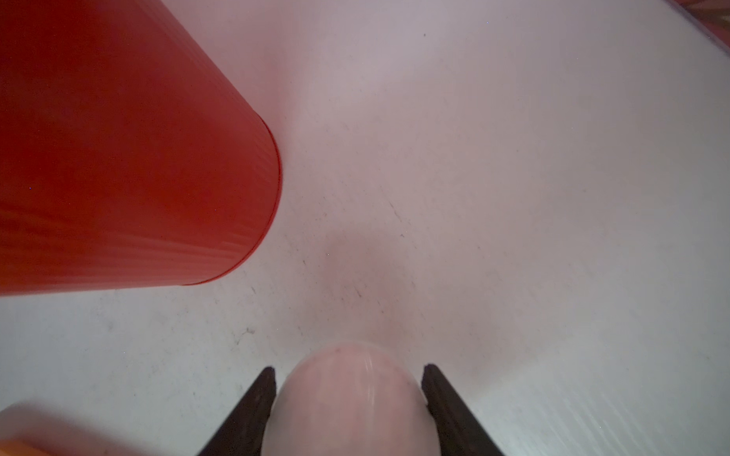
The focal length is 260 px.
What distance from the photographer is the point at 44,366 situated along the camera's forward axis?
146 mm

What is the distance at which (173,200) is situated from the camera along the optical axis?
3.30 inches

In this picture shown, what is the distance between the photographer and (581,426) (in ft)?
0.370

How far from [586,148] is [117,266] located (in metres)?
0.198

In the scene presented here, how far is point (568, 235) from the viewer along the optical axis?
0.412ft

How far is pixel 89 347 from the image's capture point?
5.68 inches

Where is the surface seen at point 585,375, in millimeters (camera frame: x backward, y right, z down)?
(-116, 93, 58)

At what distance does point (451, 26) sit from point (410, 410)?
6.88 inches

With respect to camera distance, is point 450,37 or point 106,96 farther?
point 450,37

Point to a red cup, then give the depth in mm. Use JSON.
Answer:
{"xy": [111, 158], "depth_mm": 63}

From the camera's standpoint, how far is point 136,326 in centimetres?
14.3

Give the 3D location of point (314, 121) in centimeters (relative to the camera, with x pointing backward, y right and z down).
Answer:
(-15.1, -3.0, -5.7)

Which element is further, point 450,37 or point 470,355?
point 450,37

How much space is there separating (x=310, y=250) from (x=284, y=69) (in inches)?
4.17

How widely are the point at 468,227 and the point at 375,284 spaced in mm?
53

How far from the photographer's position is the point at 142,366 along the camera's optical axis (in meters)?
0.139

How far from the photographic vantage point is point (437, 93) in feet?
0.475
